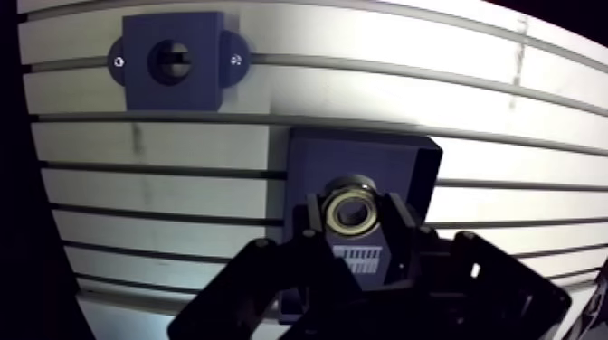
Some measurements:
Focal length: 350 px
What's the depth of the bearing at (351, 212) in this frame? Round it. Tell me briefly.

Approximately 18 cm.

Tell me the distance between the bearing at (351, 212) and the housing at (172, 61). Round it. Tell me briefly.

Just about 18 cm.

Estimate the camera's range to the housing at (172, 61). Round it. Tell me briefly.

About 25 cm from the camera.

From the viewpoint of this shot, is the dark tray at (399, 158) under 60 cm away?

yes

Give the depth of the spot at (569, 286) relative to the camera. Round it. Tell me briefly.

It's 39 cm away.

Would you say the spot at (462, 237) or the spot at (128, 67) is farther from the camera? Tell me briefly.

The spot at (128, 67), by depth.

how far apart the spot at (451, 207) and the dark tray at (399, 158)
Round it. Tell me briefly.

Around 9 cm.

